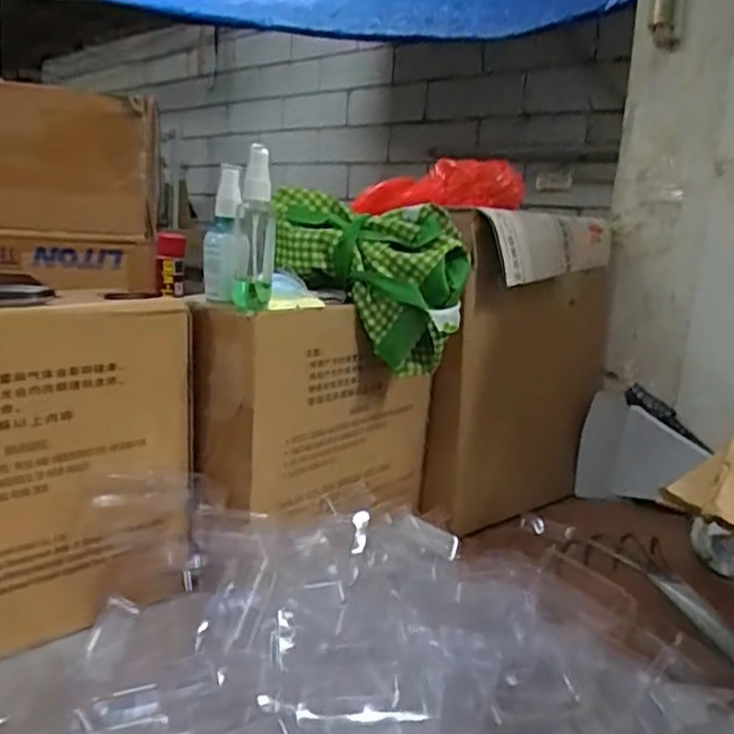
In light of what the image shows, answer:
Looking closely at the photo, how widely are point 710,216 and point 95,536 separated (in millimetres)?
833

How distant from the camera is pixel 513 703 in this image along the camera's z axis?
46.6cm

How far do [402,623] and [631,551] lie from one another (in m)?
0.40

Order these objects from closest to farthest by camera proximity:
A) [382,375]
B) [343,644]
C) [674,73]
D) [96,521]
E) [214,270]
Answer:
[343,644] < [96,521] < [214,270] < [382,375] < [674,73]

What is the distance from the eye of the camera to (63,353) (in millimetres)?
537

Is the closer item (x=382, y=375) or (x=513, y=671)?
(x=513, y=671)

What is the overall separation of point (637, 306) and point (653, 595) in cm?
47.1

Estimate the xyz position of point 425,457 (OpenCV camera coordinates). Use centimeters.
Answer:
(7.0, 10.9, 83.5)

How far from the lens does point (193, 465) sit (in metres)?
0.64

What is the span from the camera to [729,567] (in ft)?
2.61

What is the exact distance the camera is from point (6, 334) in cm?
50.7

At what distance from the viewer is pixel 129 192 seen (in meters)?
0.78

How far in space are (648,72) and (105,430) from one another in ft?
2.77

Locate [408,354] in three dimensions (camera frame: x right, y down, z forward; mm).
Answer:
(42, -12, 689)

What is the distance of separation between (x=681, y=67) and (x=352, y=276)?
58.8 centimetres

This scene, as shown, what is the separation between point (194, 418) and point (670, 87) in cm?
77.6

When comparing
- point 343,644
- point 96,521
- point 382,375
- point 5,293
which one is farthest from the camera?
point 382,375

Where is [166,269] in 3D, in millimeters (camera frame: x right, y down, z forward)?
(-482, -234, 1673)

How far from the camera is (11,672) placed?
0.54 metres

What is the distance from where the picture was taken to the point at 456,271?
0.67m

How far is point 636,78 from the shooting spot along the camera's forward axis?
96.7cm

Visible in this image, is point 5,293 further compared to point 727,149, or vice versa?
point 727,149

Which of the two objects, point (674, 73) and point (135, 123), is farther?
point (674, 73)
